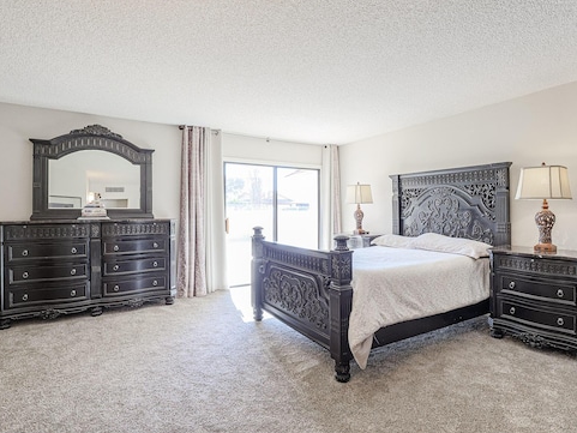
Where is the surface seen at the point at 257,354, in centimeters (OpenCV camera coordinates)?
(-24, 113, 304)

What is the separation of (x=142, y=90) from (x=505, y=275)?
387 cm

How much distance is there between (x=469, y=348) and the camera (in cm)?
298

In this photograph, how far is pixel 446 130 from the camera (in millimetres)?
4405

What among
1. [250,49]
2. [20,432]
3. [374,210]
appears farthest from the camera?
[374,210]

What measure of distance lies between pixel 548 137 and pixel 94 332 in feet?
15.9

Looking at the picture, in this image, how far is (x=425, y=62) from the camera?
9.17 ft

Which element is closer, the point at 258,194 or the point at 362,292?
the point at 362,292

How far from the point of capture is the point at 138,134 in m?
4.96

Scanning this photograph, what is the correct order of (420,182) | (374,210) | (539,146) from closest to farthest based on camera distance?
(539,146)
(420,182)
(374,210)

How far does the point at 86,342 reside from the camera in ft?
11.3

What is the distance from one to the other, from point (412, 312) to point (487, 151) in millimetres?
2285

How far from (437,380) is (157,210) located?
4046 millimetres

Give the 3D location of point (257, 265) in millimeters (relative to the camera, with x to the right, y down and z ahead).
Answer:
(-320, 525, 3964)

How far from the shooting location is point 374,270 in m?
2.72

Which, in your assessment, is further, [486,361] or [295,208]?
[295,208]

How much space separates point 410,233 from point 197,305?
2933mm

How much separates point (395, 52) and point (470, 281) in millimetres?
2153

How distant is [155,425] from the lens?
212 cm

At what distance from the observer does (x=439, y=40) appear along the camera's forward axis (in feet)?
7.91

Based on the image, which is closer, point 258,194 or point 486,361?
point 486,361

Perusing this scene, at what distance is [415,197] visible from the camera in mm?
4770

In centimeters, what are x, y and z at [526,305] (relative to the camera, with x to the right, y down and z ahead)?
(207, 77, 300)
